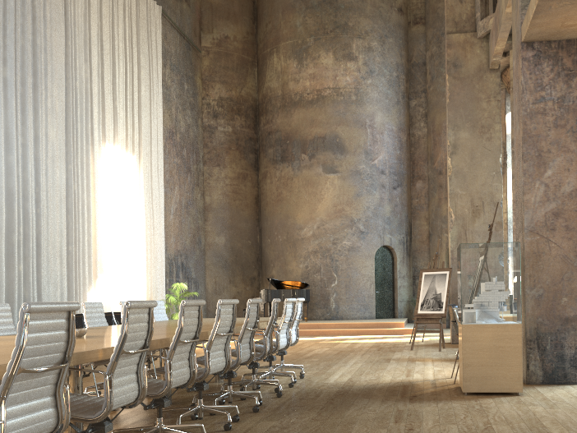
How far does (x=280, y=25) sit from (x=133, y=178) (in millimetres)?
8659

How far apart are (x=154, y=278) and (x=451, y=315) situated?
9219 mm

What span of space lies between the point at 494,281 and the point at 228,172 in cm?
1162

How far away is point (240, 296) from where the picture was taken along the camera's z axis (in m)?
23.3

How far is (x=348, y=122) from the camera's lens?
22402 mm

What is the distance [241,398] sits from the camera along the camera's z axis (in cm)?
714

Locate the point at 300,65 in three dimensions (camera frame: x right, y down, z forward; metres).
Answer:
(0.38, -4.60, 22.88)

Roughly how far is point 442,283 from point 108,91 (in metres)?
8.34

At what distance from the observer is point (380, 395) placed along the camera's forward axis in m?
7.25

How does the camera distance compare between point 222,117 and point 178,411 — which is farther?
point 222,117

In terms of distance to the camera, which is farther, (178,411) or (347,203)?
(347,203)

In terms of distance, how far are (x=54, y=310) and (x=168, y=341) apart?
6.54ft

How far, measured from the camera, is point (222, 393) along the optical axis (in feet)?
21.6

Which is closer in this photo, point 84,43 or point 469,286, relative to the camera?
point 84,43

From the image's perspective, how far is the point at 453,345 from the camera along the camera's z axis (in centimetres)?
1441

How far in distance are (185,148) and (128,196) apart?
5.00 metres

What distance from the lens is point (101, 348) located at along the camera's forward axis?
13.0 feet

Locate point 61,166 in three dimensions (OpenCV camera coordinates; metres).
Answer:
(-4.24, -0.91, 13.89)

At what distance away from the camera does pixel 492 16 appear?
14.8 meters

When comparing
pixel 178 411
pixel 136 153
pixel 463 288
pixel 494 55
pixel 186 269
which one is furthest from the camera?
pixel 463 288

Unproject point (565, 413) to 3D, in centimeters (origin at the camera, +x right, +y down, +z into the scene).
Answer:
(235, 166, 588)

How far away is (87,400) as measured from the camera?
411cm

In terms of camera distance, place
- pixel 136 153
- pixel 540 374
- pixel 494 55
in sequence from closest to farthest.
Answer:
pixel 540 374 → pixel 494 55 → pixel 136 153
